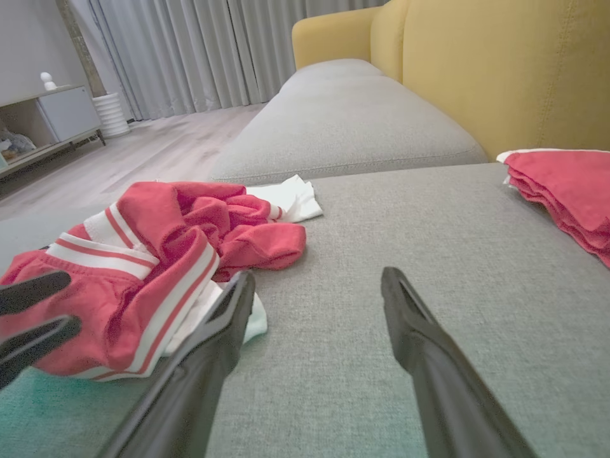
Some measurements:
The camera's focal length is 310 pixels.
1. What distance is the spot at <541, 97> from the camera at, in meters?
0.48 meters
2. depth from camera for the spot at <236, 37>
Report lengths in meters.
3.30 meters
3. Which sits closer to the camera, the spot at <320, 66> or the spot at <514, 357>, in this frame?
the spot at <514, 357>
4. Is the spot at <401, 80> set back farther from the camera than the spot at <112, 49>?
no
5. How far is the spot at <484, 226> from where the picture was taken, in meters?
0.26 meters
